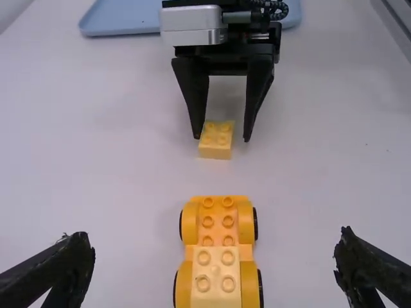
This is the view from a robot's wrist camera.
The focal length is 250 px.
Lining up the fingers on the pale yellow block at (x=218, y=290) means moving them 0in right and 3in down.
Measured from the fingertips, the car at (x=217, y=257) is 3in away.
